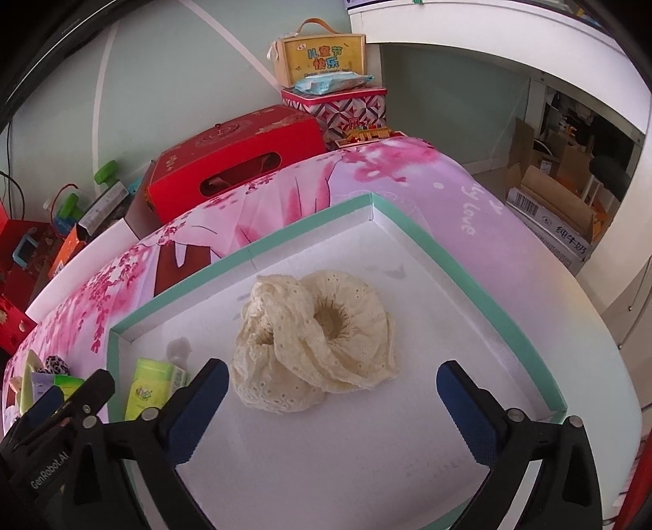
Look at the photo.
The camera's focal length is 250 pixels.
Depth of the spot at pixel [402, 276] from the viewer?
Answer: 0.193m.
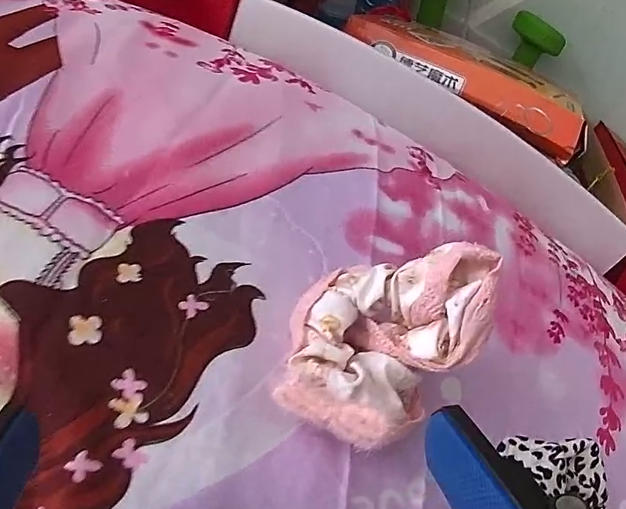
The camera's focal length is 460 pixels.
Depth of the spot at pixel [287, 451] from the viewer?
Answer: 0.156m.
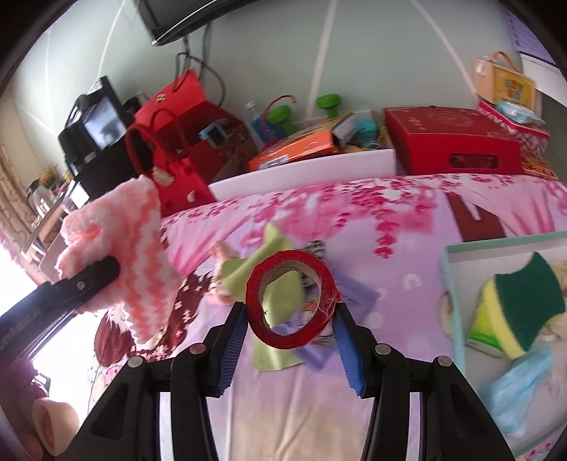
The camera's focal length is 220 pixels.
Depth of the spot at pixel [319, 228] from the viewer?
Answer: 0.310m.
